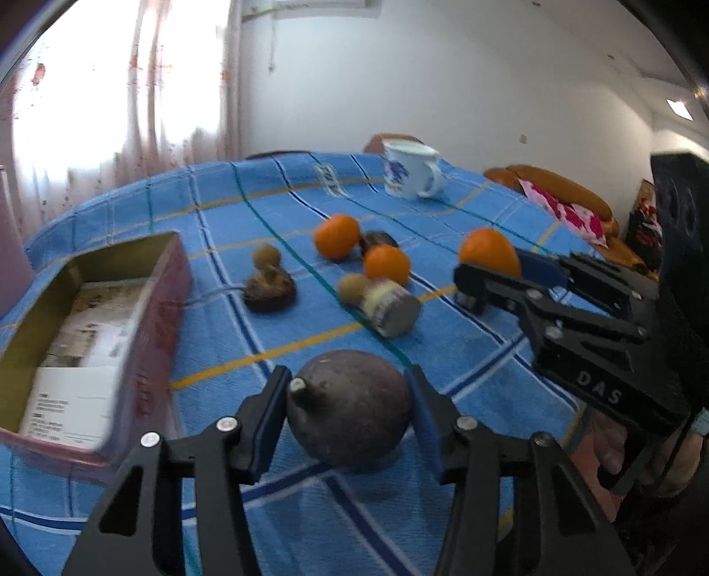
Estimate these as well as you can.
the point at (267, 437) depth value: 8 cm
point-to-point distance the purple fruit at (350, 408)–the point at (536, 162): 331 cm
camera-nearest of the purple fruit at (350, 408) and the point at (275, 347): the purple fruit at (350, 408)
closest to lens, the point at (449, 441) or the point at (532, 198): the point at (449, 441)
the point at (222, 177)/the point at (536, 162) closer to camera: the point at (222, 177)
